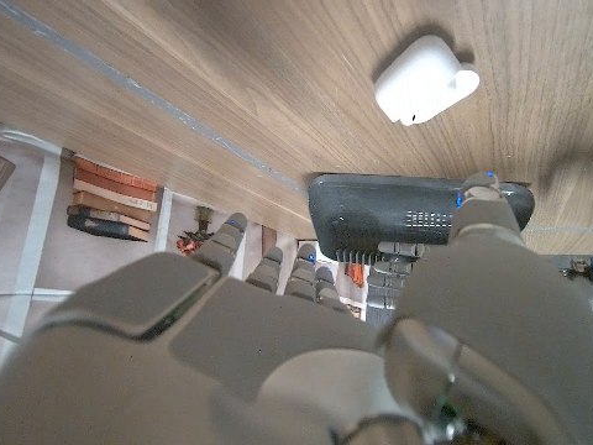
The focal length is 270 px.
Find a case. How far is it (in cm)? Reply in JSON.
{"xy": [426, 79], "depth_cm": 18.1}
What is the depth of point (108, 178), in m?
0.467
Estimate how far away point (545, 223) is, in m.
0.465
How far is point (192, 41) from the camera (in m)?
0.202
